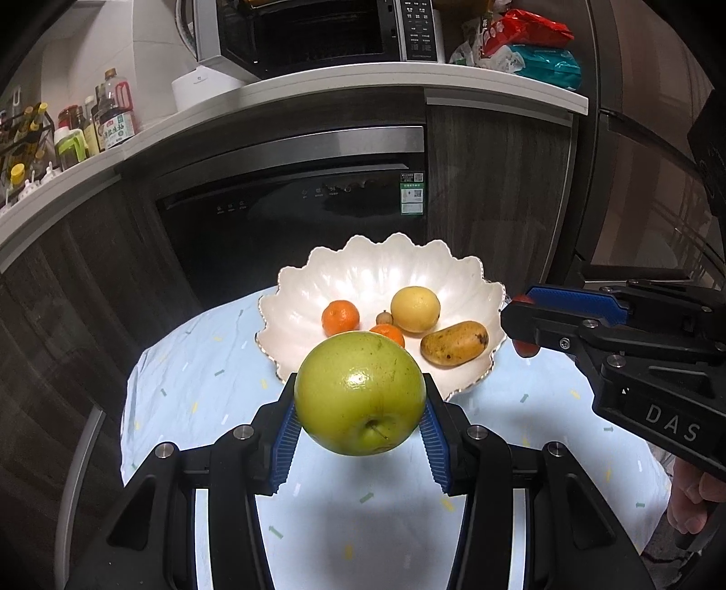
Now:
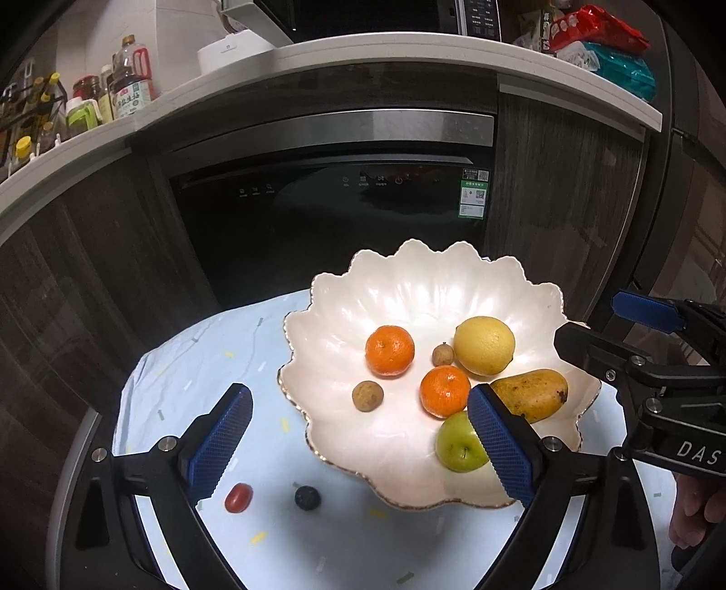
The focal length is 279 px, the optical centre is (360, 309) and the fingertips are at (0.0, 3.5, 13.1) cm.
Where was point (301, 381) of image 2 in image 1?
[273, 342]
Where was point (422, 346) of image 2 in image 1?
[367, 314]
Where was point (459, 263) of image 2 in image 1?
[397, 250]
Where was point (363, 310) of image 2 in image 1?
[318, 291]
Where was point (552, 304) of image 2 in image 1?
[475, 273]
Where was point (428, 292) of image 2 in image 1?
[372, 274]
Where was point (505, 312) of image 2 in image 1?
[437, 285]
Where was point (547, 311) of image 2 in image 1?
[471, 279]
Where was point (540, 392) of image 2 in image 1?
[460, 336]
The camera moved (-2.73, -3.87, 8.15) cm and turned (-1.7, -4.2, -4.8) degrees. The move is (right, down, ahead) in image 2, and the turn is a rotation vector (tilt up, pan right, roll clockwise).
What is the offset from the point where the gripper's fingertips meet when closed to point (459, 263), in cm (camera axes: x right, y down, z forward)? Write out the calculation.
Same point in image 1: (397, 250)
Lens distortion: too large to triangulate
Depth by eye ~ 31.4 cm
Right of the camera ~ 11.9 cm
Down from the camera ~ -5.4 cm
From the fingertips = (right, down, depth) - fingertips = (11.9, -5.4, 31.4) - (0.0, 3.5, 13.1) = (11.9, -8.9, 18.3) cm
Between the fingers? no
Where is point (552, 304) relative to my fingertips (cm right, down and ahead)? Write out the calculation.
Same point in image 1: (475, 273)
Lens distortion: too large to triangulate
Depth by eye ~ 24.3 cm
Right of the camera ~ 20.3 cm
Down from the camera ~ -0.5 cm
From the fingertips = (right, down, depth) - fingertips = (20.3, -0.5, 24.3) - (0.0, 3.5, 13.1) = (20.3, -4.0, 11.2) cm
Between the fingers? no
